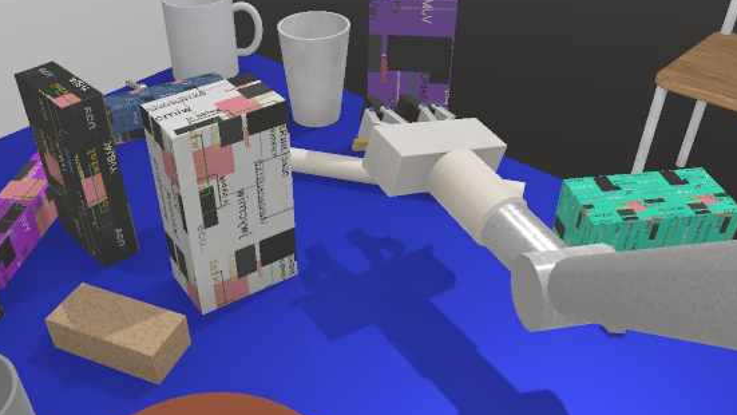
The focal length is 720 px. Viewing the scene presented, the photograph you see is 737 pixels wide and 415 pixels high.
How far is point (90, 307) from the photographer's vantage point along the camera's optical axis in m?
0.563

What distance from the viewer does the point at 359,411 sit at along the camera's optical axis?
529 millimetres

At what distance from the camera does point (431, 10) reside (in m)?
0.713

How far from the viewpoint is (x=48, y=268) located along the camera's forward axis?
651mm

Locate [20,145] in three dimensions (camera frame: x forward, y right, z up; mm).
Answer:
(830, -413, 75)

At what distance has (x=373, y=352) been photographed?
0.577 m

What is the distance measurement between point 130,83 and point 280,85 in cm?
19.8

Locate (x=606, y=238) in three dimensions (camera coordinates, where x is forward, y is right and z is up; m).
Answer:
(0.609, 0.192, -0.026)

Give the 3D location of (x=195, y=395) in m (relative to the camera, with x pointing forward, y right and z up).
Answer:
(0.512, -0.126, -0.137)

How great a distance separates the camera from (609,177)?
65.3 centimetres

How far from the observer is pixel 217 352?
57.2 centimetres

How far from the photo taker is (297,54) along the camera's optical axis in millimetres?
807

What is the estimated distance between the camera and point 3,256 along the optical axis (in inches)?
24.54
